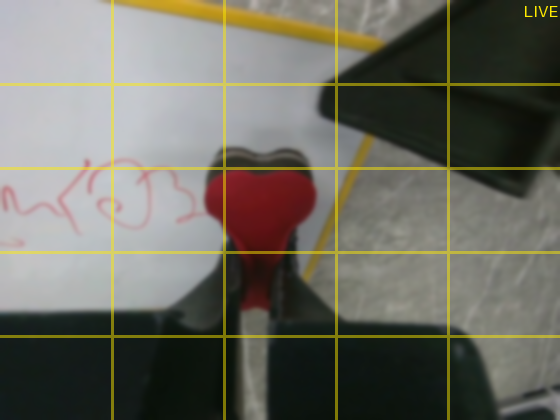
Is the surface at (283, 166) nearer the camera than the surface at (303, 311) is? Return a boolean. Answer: False
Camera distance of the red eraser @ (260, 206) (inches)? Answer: Around 4.6 inches
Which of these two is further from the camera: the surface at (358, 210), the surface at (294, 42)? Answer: The surface at (358, 210)
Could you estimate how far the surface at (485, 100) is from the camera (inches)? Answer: Around 4.0 inches
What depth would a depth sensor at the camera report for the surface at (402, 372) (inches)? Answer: Around 1.4 inches
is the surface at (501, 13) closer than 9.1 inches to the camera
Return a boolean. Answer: True
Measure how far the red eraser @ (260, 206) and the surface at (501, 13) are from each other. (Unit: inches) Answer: Around 3.6 inches
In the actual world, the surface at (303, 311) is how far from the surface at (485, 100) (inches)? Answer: Around 3.3 inches
